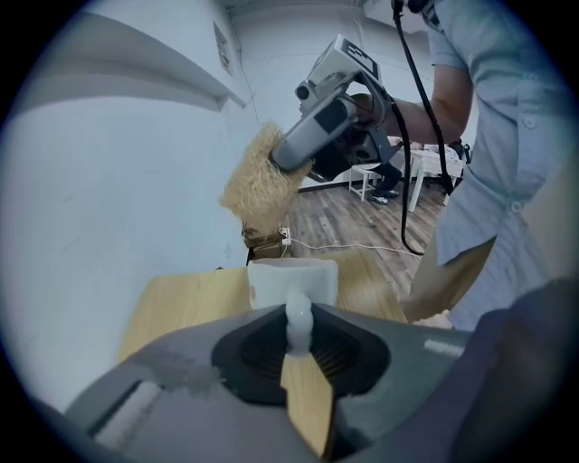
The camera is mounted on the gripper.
| cup (x, y) | (292, 278) |
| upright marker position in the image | Not in the image. |
